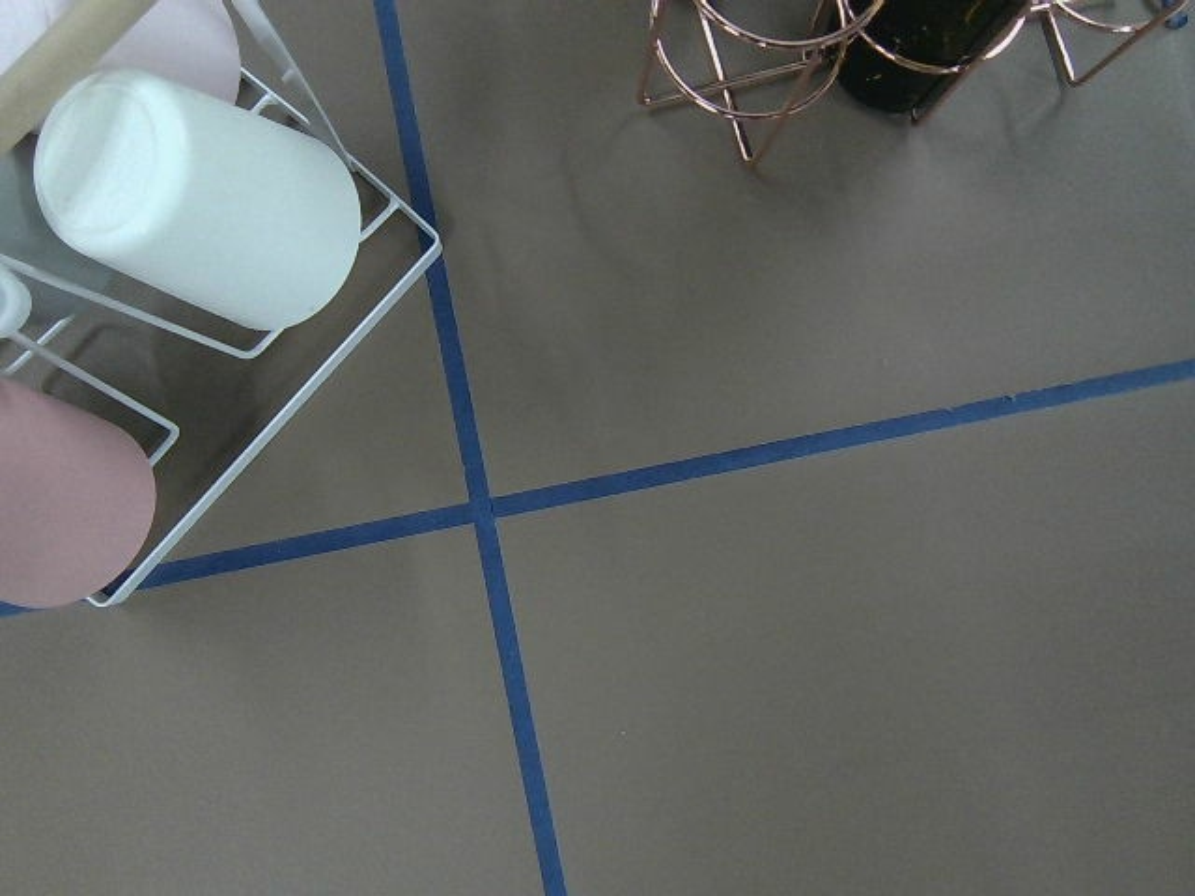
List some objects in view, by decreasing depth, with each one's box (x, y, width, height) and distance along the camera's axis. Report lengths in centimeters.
white wire dish rack: [0, 0, 441, 607]; 40.6 cm
pink mug: [0, 377, 155, 232]; 30.6 cm
white mug: [34, 69, 326, 261]; 27.7 cm

